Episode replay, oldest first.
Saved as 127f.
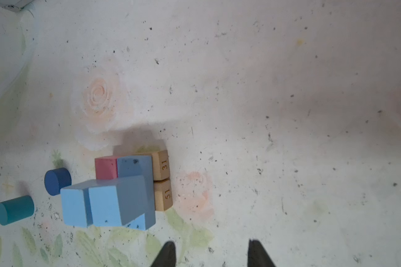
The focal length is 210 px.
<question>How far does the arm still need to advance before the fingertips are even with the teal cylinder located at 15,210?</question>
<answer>15.2 cm</answer>
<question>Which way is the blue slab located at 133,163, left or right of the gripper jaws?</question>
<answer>Left</answer>
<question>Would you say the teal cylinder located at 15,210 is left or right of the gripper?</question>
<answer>Left</answer>
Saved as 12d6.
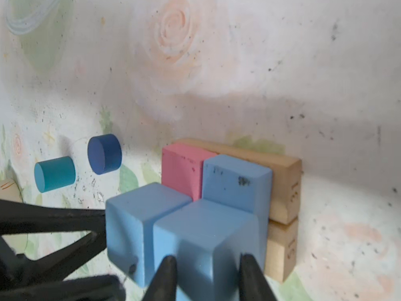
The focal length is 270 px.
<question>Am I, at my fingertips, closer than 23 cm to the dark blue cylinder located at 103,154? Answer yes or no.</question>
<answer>Yes</answer>
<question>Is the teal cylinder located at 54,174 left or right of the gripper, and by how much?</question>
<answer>Left 15.3 cm</answer>
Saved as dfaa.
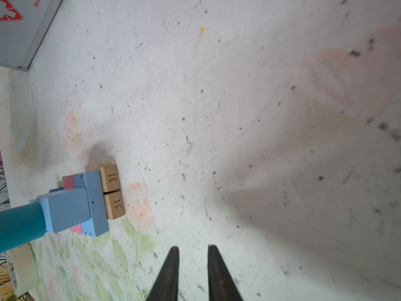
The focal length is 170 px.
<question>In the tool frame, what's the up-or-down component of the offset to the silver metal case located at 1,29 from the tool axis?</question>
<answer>Up 13.2 cm</answer>
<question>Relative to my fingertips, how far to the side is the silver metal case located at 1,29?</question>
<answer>Left 24.8 cm</answer>
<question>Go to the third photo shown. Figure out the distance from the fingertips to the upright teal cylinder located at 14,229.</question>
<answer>14.5 cm</answer>
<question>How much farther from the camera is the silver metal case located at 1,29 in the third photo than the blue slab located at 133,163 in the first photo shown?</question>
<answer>4.1 cm</answer>
